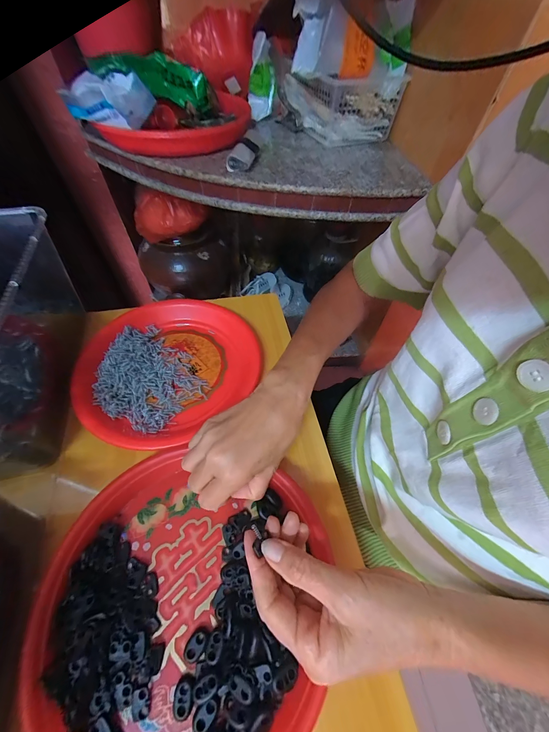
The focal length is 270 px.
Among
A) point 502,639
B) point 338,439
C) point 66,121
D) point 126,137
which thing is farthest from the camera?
point 66,121

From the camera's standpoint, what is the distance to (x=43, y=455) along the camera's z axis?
292 mm

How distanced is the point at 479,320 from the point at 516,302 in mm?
21

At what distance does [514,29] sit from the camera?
505 mm

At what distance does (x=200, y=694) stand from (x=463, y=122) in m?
0.911

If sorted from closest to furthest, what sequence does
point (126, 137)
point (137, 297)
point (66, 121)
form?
point (126, 137), point (66, 121), point (137, 297)

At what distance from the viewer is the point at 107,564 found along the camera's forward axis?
0.809ft

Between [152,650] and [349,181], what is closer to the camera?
[152,650]

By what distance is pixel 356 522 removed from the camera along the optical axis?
0.327m

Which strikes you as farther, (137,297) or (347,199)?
(137,297)

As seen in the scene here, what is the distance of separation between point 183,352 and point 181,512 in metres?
0.207

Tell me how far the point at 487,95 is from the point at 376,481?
2.390ft

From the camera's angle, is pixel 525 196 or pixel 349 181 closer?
pixel 525 196

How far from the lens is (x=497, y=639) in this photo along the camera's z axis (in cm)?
17.3

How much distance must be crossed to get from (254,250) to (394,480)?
982 millimetres

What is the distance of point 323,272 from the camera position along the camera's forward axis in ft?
3.122

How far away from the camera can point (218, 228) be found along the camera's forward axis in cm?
82.7

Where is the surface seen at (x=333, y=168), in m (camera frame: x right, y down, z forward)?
(0.128, -0.429, 0.592)

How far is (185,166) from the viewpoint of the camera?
0.549 meters

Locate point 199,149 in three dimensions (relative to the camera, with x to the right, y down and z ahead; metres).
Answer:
(-0.152, -0.441, 0.557)

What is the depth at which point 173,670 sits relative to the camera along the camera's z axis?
218 mm

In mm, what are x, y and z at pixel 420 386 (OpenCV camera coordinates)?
(130, 18, 243)

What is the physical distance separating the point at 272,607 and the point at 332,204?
2.049ft
